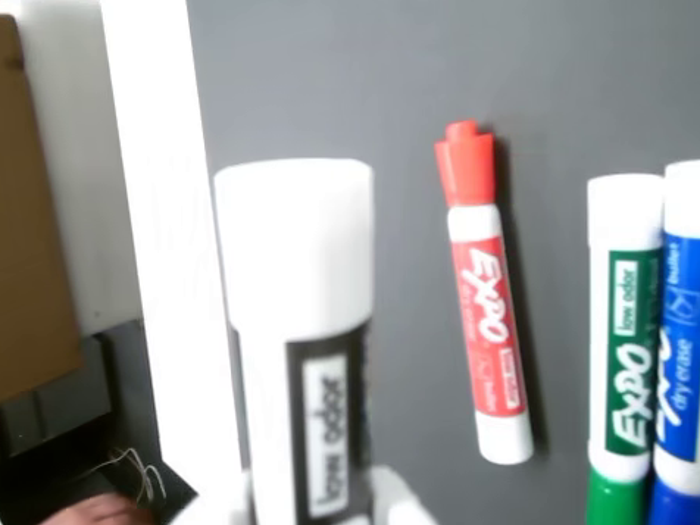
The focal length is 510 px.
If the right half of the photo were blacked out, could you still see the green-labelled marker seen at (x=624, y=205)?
No
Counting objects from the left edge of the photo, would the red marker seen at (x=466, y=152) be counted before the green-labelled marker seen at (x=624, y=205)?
Yes
